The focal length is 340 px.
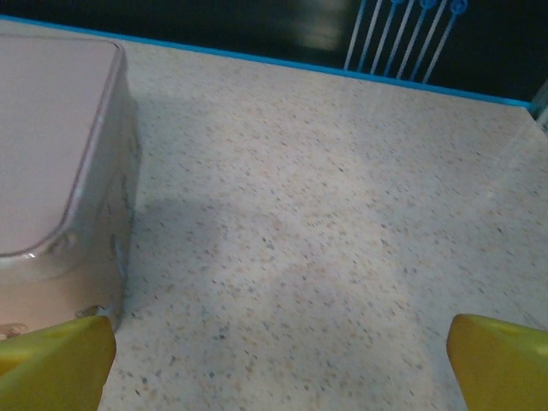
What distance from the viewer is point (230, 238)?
0.232 metres

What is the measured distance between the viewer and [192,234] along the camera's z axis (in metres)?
0.230

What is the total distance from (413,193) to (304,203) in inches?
3.93

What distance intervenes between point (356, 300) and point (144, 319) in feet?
0.417

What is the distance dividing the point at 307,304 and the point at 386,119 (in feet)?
0.799

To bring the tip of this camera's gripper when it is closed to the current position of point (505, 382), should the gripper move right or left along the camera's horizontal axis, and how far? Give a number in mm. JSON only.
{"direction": "right", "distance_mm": 48}

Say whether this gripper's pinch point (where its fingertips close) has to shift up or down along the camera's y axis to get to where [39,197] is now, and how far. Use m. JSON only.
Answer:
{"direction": "up", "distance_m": 0.039}

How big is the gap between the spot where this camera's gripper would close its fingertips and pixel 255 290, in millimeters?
116

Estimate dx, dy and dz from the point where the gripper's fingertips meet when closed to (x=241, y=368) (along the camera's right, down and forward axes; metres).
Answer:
(-0.019, 0.049, 0.083)

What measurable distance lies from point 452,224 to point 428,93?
22.1cm

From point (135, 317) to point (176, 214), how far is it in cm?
7.8

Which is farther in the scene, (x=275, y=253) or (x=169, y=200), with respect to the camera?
(x=169, y=200)

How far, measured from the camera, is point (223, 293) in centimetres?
20.4

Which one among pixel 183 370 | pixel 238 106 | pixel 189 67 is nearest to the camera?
pixel 183 370

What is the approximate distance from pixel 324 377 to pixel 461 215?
182mm

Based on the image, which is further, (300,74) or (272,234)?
(300,74)

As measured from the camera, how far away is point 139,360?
172 millimetres

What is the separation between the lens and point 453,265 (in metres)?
0.239

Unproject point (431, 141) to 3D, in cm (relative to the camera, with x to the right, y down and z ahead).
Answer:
(16.1, -6.9, 34.4)

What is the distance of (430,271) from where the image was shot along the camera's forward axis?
0.765 ft

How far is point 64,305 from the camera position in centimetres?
13.9

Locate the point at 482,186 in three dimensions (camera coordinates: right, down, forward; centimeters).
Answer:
(19.0, -2.1, 30.5)

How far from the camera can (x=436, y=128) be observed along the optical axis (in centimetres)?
36.4

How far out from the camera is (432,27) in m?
0.410

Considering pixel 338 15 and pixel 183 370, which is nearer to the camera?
pixel 183 370

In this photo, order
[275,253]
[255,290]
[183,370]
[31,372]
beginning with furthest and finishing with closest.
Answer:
[275,253] → [255,290] → [183,370] → [31,372]

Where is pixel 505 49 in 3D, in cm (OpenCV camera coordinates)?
(29.1, -20.2, 41.9)
